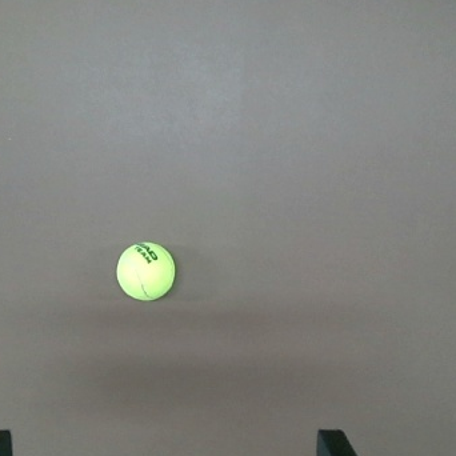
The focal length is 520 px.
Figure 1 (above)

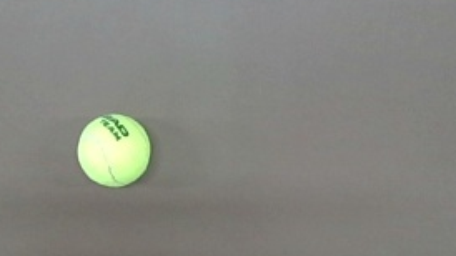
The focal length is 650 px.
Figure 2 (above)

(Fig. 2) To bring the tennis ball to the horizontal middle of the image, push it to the right.
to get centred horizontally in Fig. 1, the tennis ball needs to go right.
